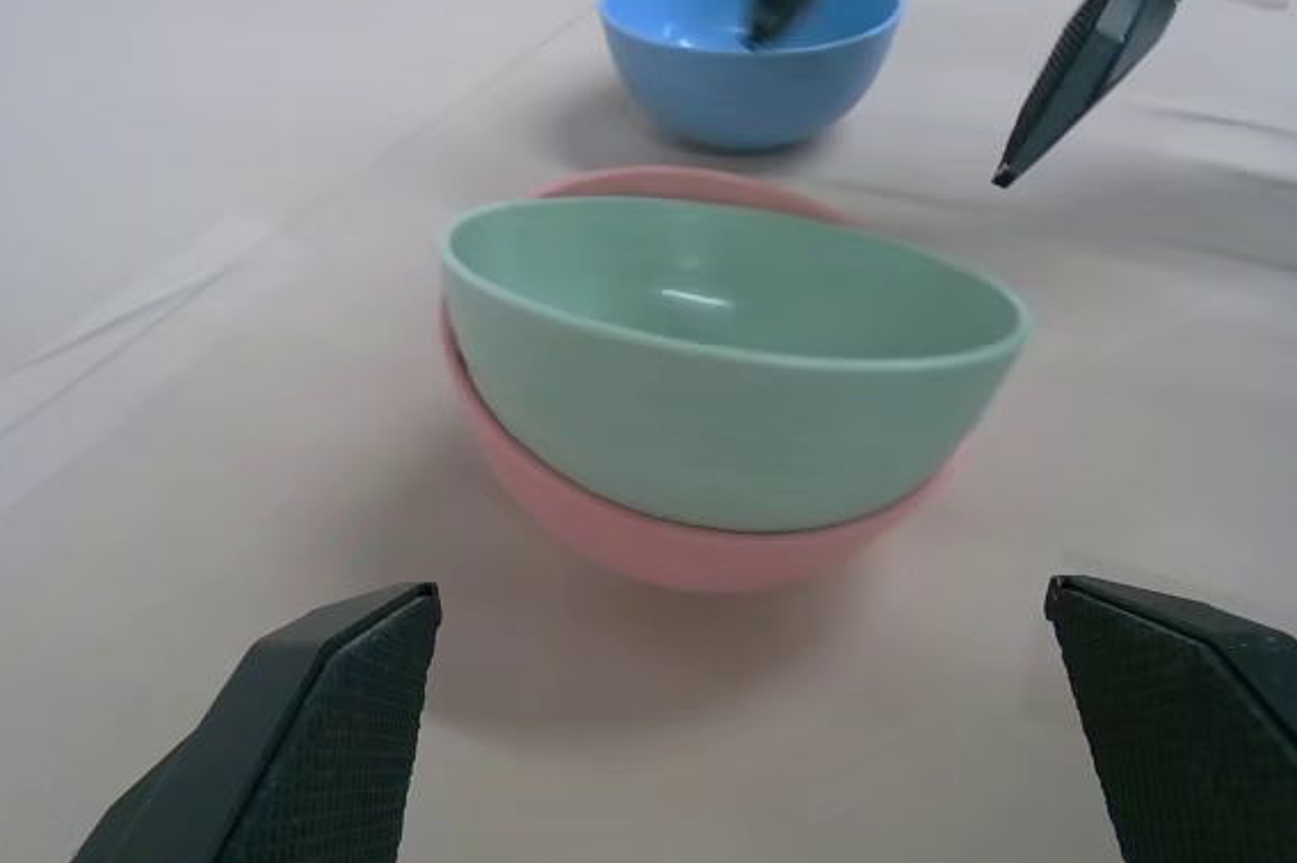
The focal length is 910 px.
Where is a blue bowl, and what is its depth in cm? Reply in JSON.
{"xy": [752, 55], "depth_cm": 34.5}
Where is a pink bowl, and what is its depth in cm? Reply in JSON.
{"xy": [670, 528], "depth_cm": 18.5}
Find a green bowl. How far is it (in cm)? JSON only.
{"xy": [729, 357], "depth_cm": 15.5}
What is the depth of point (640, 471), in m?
0.177
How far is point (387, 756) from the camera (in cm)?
8.2
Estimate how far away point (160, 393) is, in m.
0.287
